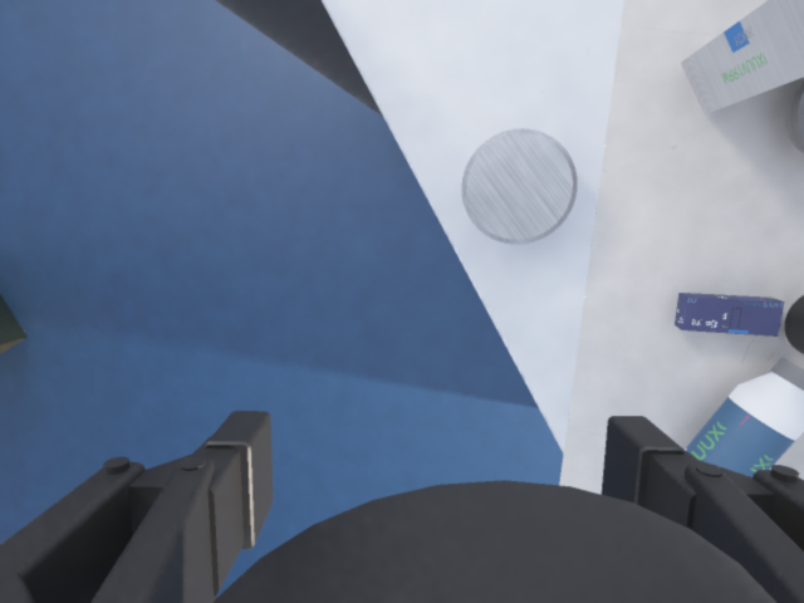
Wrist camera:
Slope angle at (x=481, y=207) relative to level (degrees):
0
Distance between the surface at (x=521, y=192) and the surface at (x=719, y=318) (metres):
0.18
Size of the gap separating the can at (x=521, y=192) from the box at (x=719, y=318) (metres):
0.11
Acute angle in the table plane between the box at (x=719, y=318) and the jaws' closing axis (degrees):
1
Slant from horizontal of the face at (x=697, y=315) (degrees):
0
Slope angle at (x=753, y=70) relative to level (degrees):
90
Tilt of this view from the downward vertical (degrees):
15
